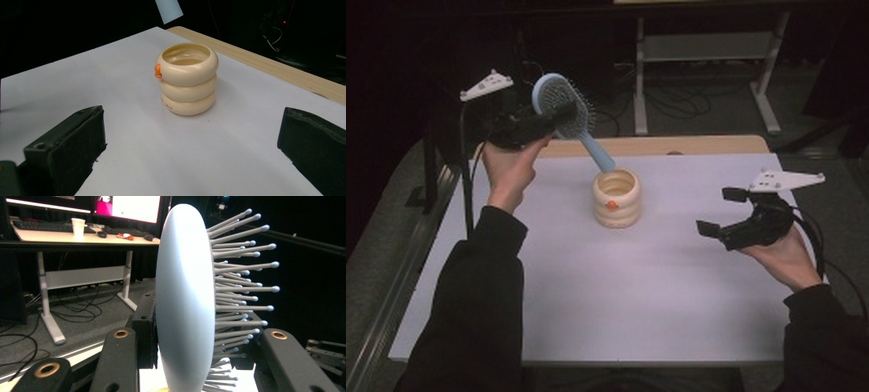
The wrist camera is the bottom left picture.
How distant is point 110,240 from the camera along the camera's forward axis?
112.8 centimetres

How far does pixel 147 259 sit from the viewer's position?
2.293m

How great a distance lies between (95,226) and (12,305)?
2.551 feet

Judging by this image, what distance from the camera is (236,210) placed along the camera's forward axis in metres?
1.286

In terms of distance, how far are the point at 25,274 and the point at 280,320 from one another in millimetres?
1923

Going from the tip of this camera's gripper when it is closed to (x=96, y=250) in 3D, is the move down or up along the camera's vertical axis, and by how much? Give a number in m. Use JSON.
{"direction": "up", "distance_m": 0.253}

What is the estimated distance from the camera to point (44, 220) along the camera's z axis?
118.9 cm

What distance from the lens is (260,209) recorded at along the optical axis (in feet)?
3.851

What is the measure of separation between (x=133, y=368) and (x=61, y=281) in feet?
5.455

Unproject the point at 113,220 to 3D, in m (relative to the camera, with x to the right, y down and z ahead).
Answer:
(-0.510, -0.635, 1.514)

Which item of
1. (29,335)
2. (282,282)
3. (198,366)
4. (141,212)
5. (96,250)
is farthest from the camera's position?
(141,212)

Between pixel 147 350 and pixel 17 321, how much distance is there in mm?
1528

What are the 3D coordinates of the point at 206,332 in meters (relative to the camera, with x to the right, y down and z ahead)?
(0.012, 0.014, 0.062)

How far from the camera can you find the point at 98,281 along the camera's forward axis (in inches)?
66.06

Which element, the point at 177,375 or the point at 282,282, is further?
the point at 282,282

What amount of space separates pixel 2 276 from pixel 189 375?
1375mm

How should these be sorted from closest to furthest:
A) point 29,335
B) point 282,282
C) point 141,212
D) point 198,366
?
point 198,366
point 282,282
point 29,335
point 141,212

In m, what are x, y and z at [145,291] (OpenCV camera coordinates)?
(-0.342, -0.027, 2.205)

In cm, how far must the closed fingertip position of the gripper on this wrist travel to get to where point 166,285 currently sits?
5.1

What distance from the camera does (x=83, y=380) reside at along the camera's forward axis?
0.065 metres

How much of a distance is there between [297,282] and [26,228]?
1.626 meters

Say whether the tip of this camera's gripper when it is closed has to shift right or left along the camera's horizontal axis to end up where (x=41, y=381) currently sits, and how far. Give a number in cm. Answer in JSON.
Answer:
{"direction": "left", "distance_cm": 4.7}

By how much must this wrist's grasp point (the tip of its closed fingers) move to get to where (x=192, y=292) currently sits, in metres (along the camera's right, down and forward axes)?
(-0.003, -0.008, -0.053)

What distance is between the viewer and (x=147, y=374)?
414 mm

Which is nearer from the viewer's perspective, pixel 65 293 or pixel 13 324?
pixel 13 324

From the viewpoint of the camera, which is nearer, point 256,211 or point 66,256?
point 256,211

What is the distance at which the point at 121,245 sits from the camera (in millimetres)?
1089
